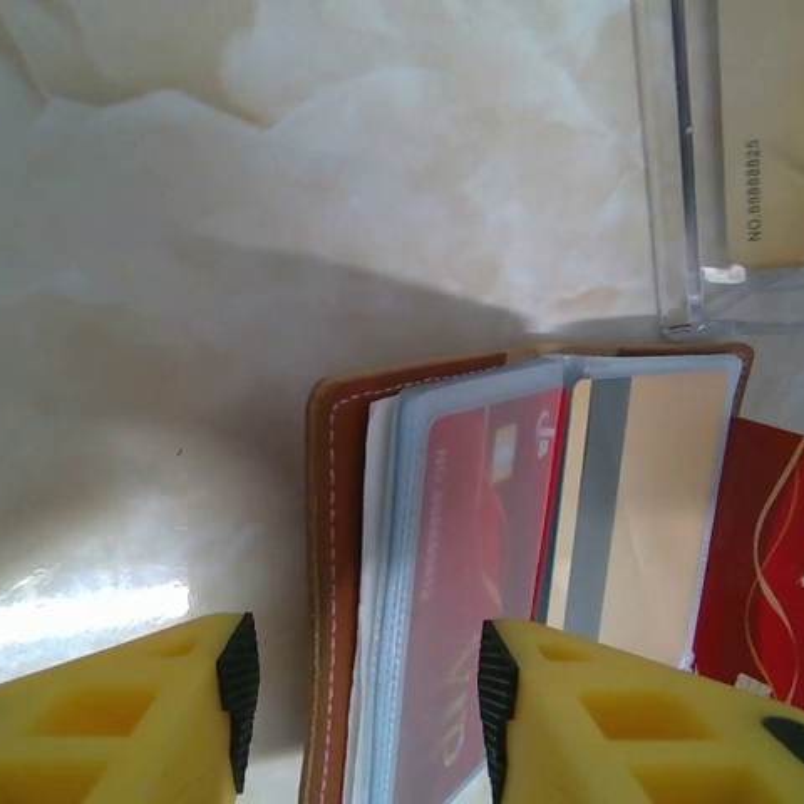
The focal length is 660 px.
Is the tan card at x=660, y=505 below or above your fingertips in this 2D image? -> above
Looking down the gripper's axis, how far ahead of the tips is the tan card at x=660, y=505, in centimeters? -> about 7.5 centimeters
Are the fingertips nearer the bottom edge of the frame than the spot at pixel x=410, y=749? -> no
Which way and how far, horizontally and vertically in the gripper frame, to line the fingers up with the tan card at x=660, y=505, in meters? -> right: 0.077 meters and down: 0.027 meters
